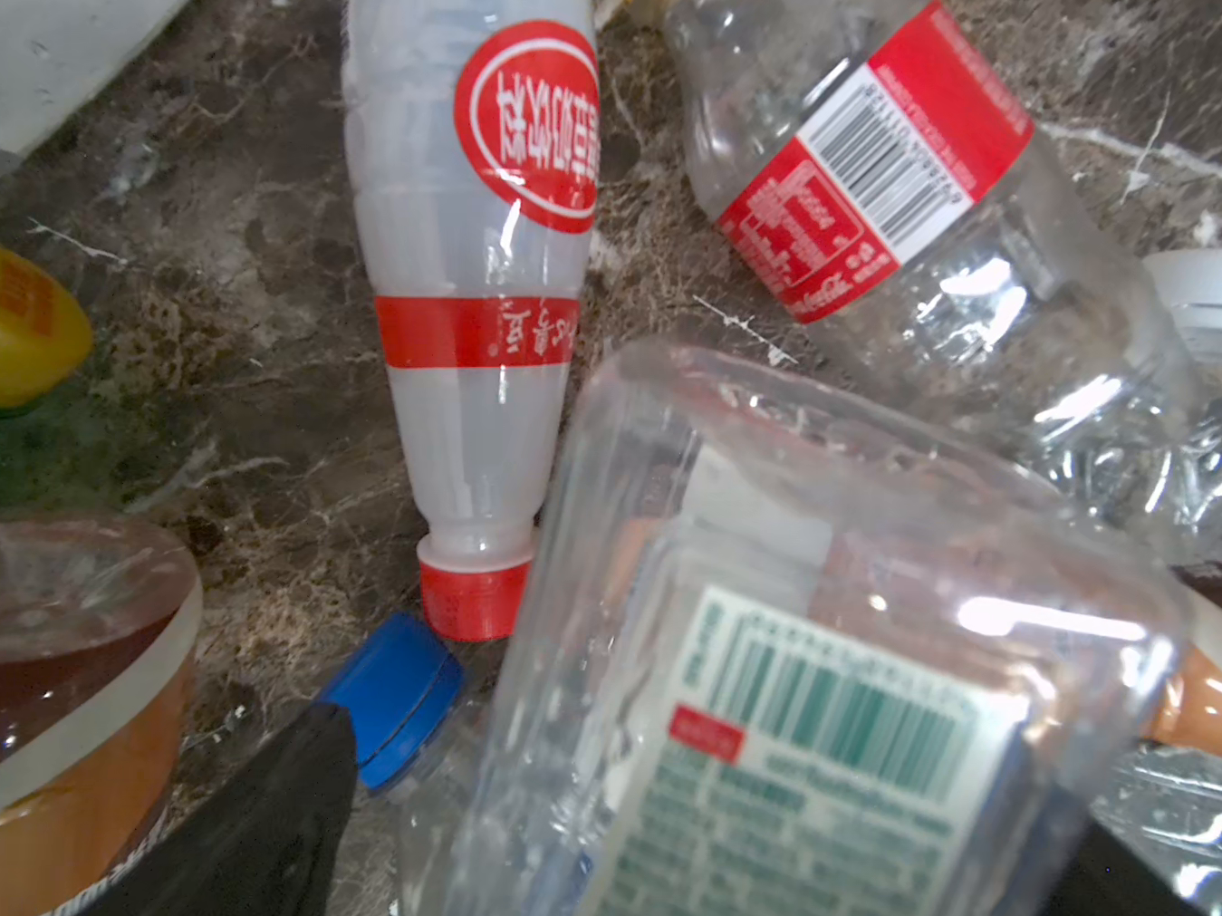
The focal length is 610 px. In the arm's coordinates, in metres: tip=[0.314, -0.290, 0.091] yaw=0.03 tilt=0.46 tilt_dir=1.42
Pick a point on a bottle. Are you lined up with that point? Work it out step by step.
Bottle: at (472, 94)
Where the gripper would land: (612, 577)
Offset right in the picture ≈ -0.029 m
Offset up in the picture ≈ 0.102 m
Picture right, in the arm's axes = (cos(yaw), sin(yaw)) = (cos(0.03), sin(0.03)) = (1.000, 0.030)
Picture up, in the arm's axes = (-sin(yaw), cos(yaw)) = (-0.030, 1.000)
Move = offset right * picture right + offset up * picture up = -0.029 * (1.000, 0.030) + 0.102 * (-0.030, 1.000) = (-0.032, 0.101) m
New position = tip + move = (0.314, -0.290) + (-0.032, 0.101) = (0.282, -0.189) m
Length of the move = sqrt((-0.032)^2 + 0.101^2) = 0.106 m
Lined up (within 0.02 m)? 0.106 >= 0.02, so no
